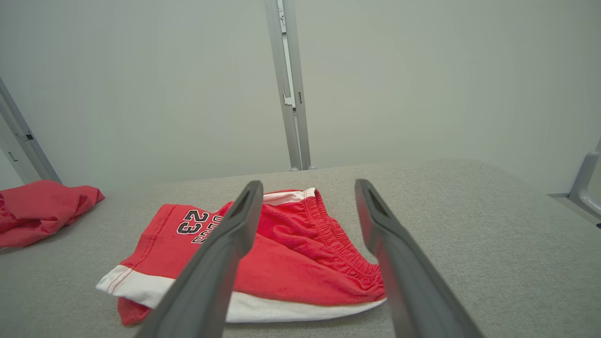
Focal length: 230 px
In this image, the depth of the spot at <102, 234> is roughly 0.387 meters.
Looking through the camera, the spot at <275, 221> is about 0.311 meters away.
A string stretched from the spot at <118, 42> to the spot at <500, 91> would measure 1.175 meters.
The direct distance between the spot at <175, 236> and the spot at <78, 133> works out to 0.897 meters.
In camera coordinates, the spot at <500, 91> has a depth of 0.675 meters.
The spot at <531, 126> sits 0.703 meters from the camera.
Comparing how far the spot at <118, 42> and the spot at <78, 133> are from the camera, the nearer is the spot at <118, 42>.
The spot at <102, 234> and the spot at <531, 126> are 1.137 meters apart.
